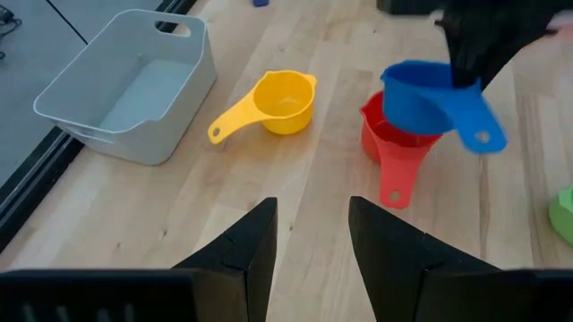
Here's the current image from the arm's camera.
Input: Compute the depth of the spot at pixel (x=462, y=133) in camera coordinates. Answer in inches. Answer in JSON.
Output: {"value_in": 7.6}
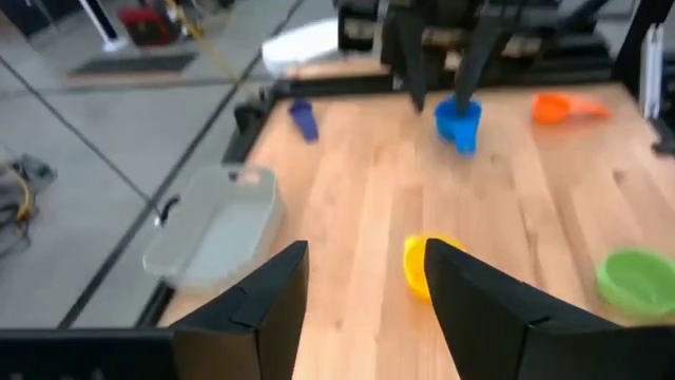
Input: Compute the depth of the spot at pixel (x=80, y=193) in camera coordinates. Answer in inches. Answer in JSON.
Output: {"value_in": 85.5}
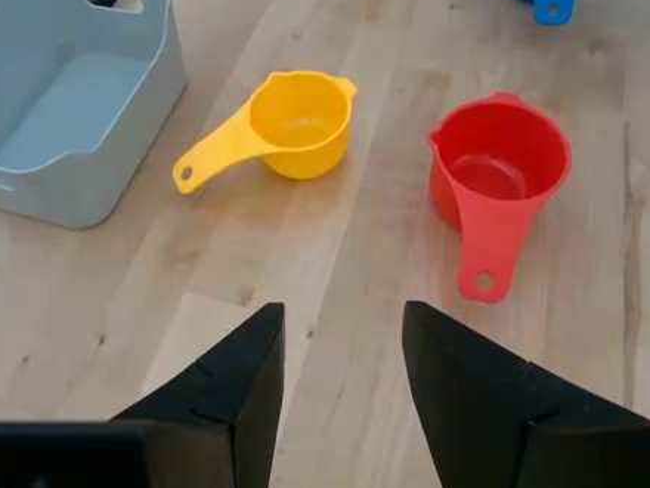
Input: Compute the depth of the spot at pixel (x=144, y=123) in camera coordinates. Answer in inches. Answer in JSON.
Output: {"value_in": 14.4}
